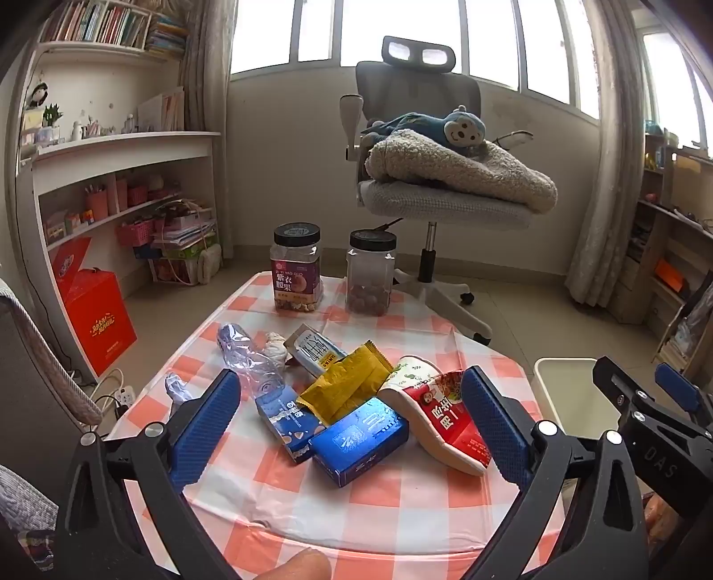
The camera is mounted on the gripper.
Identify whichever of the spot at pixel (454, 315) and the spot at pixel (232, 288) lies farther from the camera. spot at pixel (232, 288)
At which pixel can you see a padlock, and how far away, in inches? Can't see any padlock.
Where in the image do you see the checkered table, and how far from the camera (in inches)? (401, 504), 9.1 in
